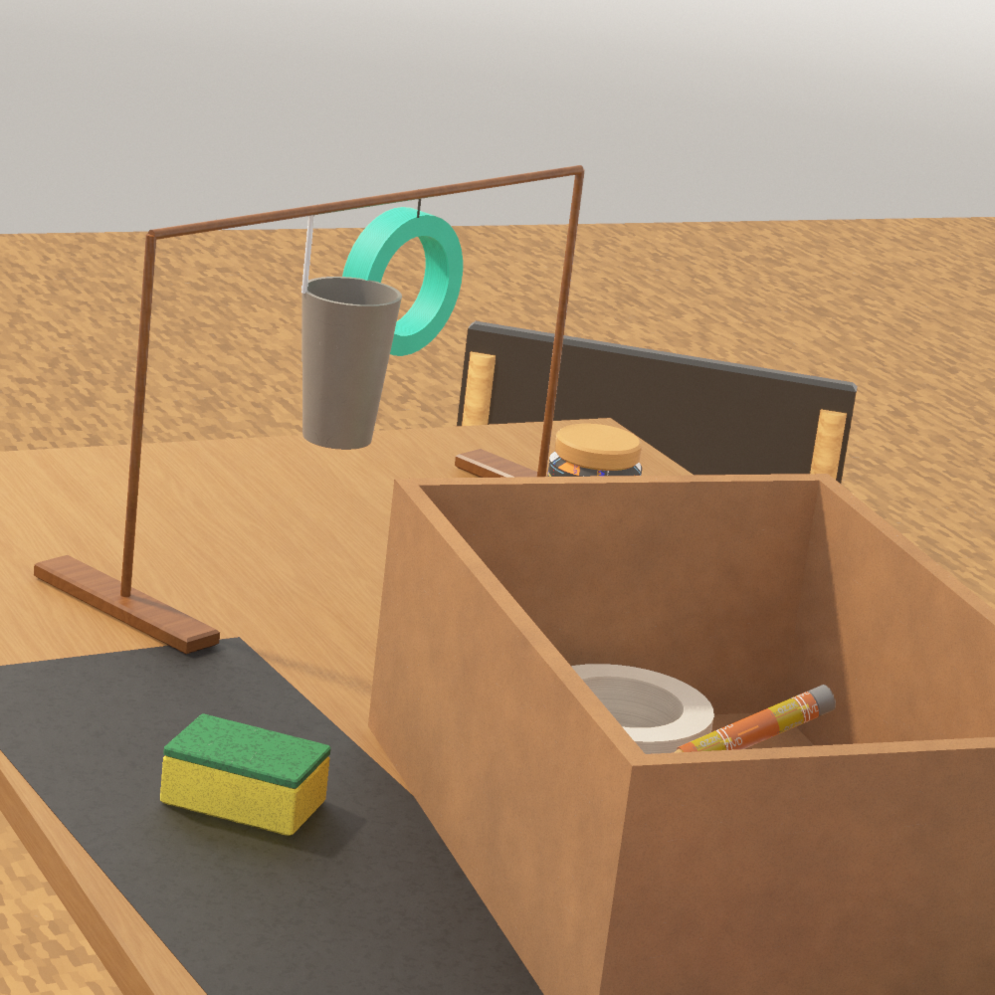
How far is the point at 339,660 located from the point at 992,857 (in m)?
0.55

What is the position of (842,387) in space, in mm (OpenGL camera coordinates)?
(364, 116, -2879)

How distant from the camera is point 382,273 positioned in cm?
197.1

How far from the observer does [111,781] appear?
1639 millimetres

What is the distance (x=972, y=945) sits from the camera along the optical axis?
145.9 cm

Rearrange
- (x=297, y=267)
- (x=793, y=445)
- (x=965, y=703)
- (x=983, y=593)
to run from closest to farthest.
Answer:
(x=965, y=703)
(x=793, y=445)
(x=983, y=593)
(x=297, y=267)

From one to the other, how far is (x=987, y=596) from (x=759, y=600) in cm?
300.7

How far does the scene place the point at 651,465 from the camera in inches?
90.50

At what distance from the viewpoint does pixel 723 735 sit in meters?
1.62

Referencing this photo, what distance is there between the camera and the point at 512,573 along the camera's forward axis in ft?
5.69

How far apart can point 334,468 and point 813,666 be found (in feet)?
1.80

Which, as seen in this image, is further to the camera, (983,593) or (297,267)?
(297,267)

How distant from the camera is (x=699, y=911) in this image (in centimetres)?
139.1

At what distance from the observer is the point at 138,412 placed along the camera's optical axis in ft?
6.00

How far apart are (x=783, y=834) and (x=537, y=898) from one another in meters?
0.15

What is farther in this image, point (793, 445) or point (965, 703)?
point (793, 445)

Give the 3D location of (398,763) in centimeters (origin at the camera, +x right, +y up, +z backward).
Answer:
(-6.1, -16.5, -169.4)
